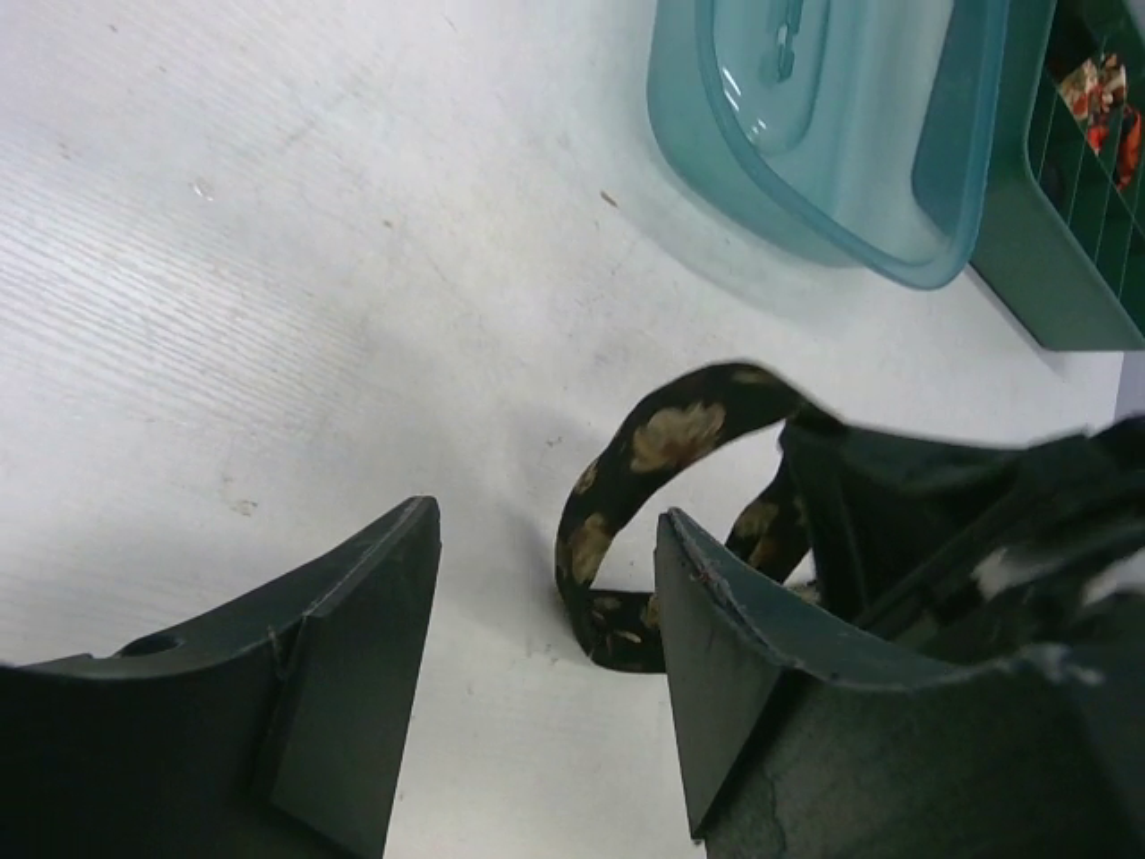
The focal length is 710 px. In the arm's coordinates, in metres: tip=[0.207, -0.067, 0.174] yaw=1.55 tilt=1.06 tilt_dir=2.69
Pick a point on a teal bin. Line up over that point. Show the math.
Teal bin: pixel (829, 124)
Where the gripper would land: (317, 486)
Error right in the picture: about 0.330 m
Error up in the picture: about 0.240 m
Picture right, in the arm's axes = (cos(yaw), sin(yaw)) = (cos(1.55), sin(1.55)) = (0.021, 1.000)
Picture up, in the arm's axes = (-sin(yaw), cos(yaw)) = (-1.000, 0.021)
Move = error right * picture right + error up * picture up = 0.330 * (0.021, 1.000) + 0.240 * (-1.000, 0.021) = (-0.233, 0.335) m
New position = tip + move = (0.207, -0.067) + (-0.233, 0.335) = (-0.026, 0.268) m
Length of the move = sqrt((-0.233)^2 + 0.335^2) = 0.408 m
Lined up already (within 0.02 m)? 0.408 >= 0.02, so no
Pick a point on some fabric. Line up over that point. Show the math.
Fabric: pixel (718, 403)
Where the gripper would land: (317, 486)
Error right in the picture: about 0.099 m
Error up in the picture: about 0.031 m
Picture right, in the arm's axes = (cos(yaw), sin(yaw)) = (cos(1.55), sin(1.55)) = (0.021, 1.000)
Picture up, in the arm's axes = (-sin(yaw), cos(yaw)) = (-1.000, 0.021)
Move = error right * picture right + error up * picture up = 0.099 * (0.021, 1.000) + 0.031 * (-1.000, 0.021) = (-0.029, 0.100) m
New position = tip + move = (0.207, -0.067) + (-0.029, 0.100) = (0.178, 0.033) m
Length of the move = sqrt((-0.029)^2 + 0.100^2) = 0.104 m
Lined up already (within 0.02 m)? 0.104 >= 0.02, so no
